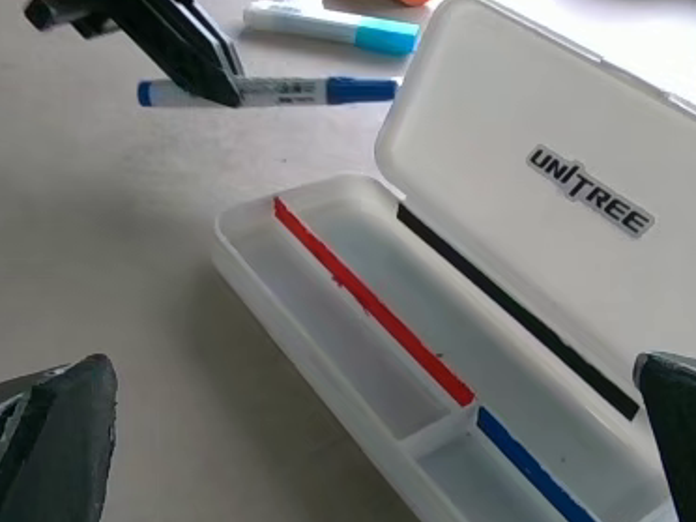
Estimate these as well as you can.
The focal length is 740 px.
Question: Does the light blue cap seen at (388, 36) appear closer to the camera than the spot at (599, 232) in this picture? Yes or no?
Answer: no

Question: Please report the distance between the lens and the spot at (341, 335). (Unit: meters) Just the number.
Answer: 0.28

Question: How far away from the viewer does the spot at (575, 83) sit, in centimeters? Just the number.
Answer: 29

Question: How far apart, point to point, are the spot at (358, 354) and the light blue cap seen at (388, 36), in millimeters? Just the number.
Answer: 269

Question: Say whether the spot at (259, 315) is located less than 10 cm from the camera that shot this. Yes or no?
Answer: no

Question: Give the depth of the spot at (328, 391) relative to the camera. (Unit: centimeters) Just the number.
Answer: 26

